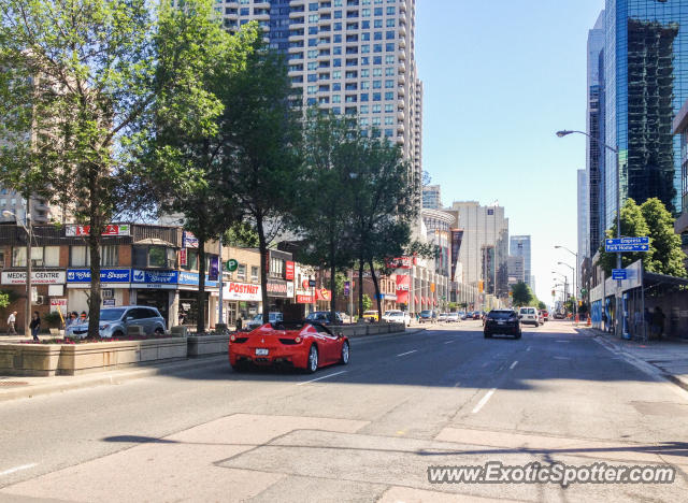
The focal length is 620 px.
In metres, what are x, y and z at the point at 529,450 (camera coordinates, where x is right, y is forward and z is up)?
(2.24, 7.49, -2.40)

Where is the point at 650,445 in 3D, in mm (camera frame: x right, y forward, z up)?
(3982, 8062, -2518)

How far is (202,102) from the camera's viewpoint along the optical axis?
15836mm

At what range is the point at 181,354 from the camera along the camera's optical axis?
59.9 feet

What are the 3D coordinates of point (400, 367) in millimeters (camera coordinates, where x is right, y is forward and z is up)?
(1589, 17500, -3254)

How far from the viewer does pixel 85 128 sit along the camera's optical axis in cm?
1455

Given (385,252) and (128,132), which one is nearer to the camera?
(128,132)

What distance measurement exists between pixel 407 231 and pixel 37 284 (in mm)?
29147

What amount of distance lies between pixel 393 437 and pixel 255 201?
57.3 ft

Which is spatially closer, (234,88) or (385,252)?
(234,88)

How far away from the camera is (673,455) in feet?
24.6

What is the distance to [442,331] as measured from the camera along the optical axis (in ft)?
163

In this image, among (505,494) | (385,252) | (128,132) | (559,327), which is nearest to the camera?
(505,494)

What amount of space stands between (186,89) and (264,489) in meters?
12.9

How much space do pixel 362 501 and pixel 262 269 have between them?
21.3 metres

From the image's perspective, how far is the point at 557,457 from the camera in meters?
7.21

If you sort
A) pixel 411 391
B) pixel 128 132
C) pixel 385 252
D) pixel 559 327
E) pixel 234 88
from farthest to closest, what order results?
pixel 559 327, pixel 385 252, pixel 234 88, pixel 128 132, pixel 411 391

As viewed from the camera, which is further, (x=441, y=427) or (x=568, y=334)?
(x=568, y=334)

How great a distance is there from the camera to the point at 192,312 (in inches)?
2058

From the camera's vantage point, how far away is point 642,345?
30766 millimetres

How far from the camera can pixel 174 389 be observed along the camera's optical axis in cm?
1261

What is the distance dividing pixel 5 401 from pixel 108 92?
809cm

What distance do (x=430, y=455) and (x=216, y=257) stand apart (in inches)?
1892
